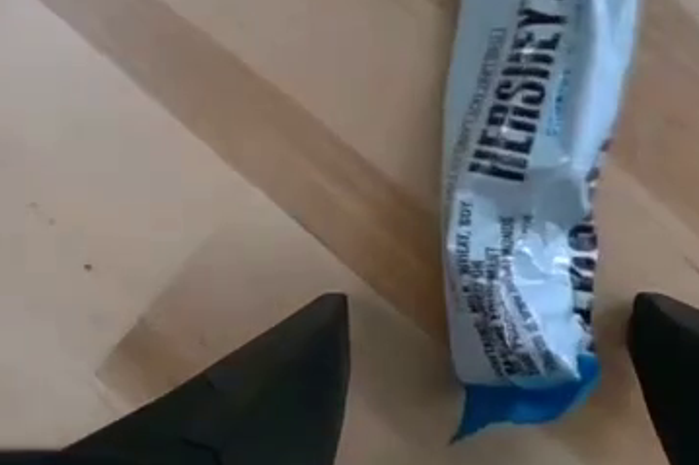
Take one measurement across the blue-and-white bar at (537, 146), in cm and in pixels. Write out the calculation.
Physical size ≈ 2.5 cm
Edge pixels: (442, 133), (604, 156)
Size in pixels = √((604 − 442)² + (156 − 133)²) = 164 px
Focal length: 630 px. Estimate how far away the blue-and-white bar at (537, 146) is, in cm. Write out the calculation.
Distance from the camera = focal length × physical size ÷ size in pixels = 630 × 2.5 ÷ 164 = 9.6 cm
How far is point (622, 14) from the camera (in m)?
0.085
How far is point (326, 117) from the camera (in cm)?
10.6
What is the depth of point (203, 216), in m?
0.106
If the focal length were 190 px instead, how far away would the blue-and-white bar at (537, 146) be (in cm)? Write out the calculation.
Distance from the camera = focal length × physical size ÷ size in pixels = 190 × 2.5 ÷ 164 = 2.9 cm
